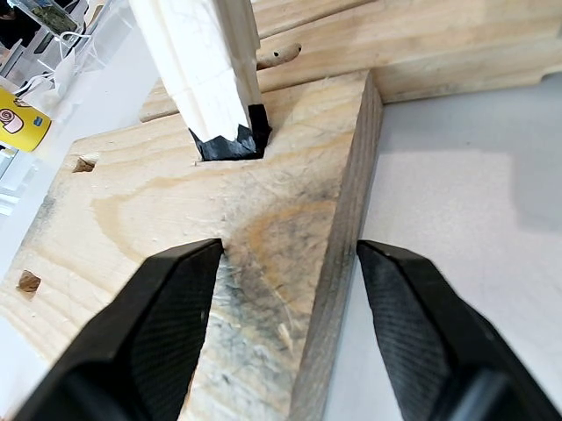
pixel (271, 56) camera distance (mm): 138
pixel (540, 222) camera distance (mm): 88
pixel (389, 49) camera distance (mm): 105
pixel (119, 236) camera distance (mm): 137
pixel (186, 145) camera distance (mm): 132
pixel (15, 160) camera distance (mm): 365
